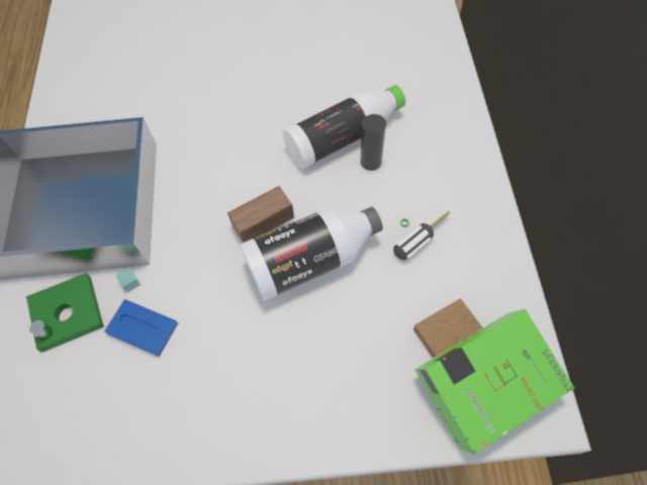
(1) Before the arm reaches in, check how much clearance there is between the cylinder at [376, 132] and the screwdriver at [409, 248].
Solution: about 3.8 in
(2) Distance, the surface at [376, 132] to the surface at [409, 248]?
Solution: about 5.3 in
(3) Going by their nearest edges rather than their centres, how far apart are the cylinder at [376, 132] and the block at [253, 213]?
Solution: about 4.2 in
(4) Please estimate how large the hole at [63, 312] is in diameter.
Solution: about 0.8 in
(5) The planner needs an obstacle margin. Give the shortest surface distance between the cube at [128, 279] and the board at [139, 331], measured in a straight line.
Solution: about 0.4 in
